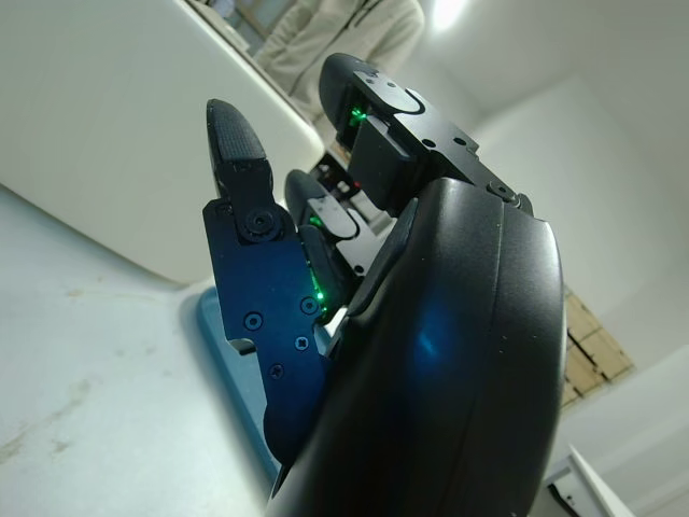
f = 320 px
Quick one: depth of the surface at <268, 237> in cm? 7.9 centimeters
Which lies at the greater depth: the surface at <177, 26> or the surface at <92, 475>? the surface at <177, 26>
Looking at this photo, what's the depth of the surface at <53, 57> in cm? 18.0 centimeters
Is the surface at <198, 219> more distant from the camera than 15 centimeters? True or false? true
Assess if the surface at <186, 92> is at a larger distance from the camera than the surface at <276, 297>. True or false? true
